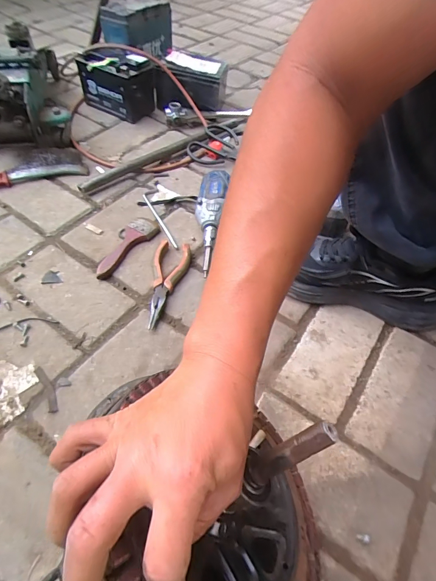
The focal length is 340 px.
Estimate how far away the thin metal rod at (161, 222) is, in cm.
59.0
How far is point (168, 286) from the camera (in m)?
0.490
